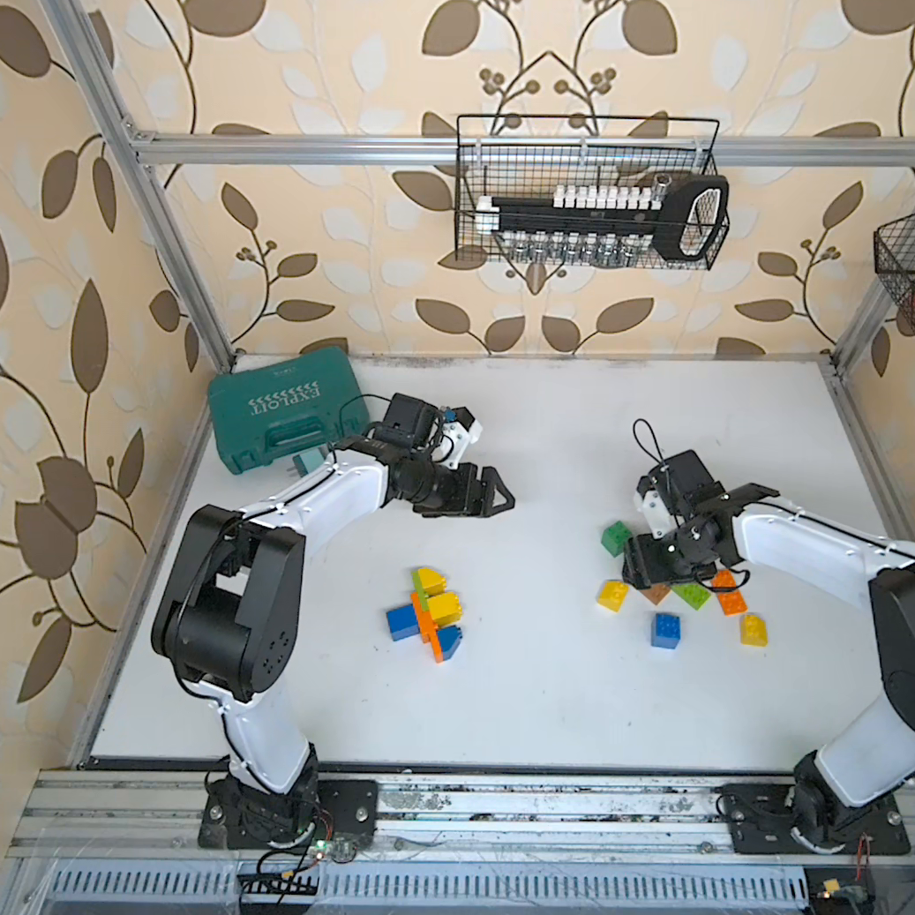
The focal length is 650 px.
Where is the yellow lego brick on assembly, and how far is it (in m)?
(446, 608), 0.896 m
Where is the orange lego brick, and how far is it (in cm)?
(430, 629), 87.2 cm
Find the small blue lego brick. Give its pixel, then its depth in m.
(403, 622), 0.884 m
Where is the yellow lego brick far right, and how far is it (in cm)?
(753, 629), 87.8 cm
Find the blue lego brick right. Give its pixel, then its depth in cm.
(664, 627), 86.4 cm
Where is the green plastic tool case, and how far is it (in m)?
(265, 416), 1.089 m
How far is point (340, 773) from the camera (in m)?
0.794
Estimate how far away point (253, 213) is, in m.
1.033
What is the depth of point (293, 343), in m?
1.242
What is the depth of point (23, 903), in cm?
70.0
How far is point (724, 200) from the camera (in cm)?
83.1
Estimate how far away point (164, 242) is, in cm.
103.5
